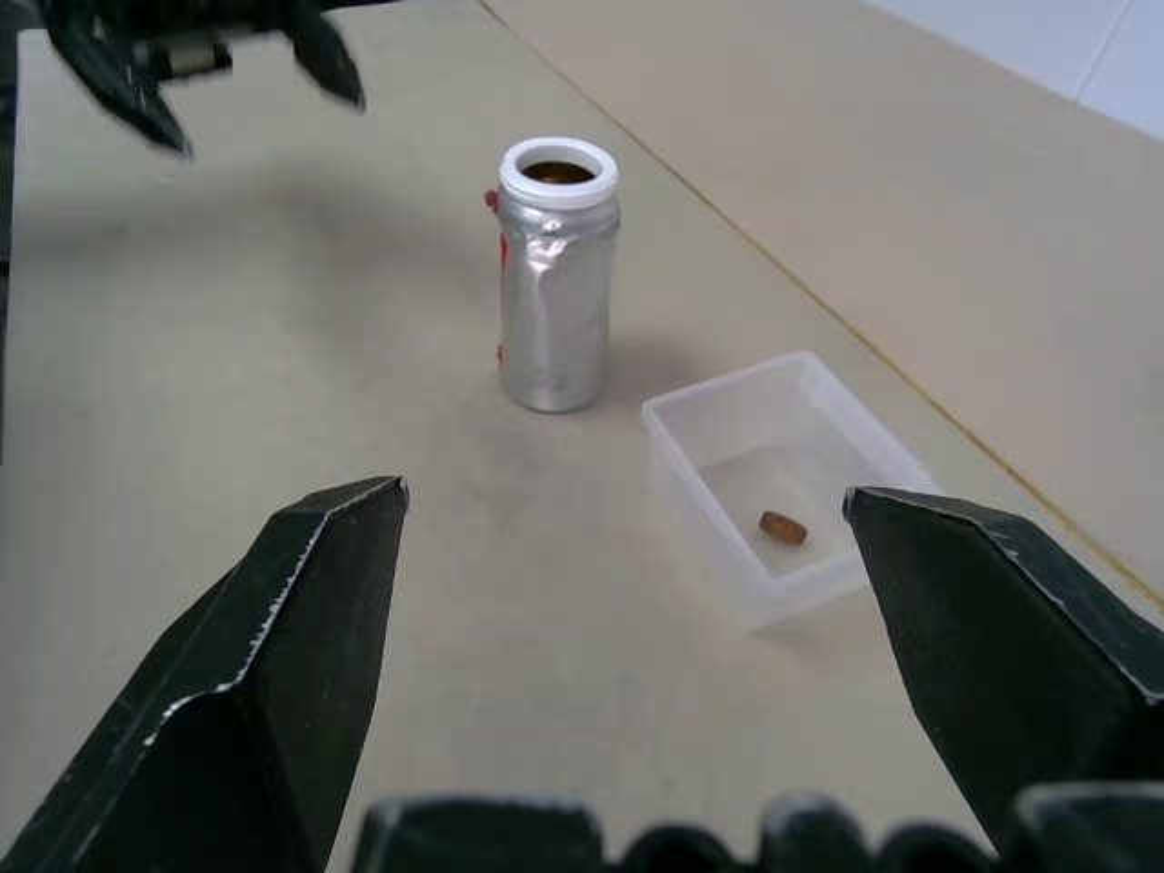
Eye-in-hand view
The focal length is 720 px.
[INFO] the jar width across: 4.4 cm
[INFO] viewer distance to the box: 29.5 cm
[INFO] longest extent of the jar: 11.2 cm
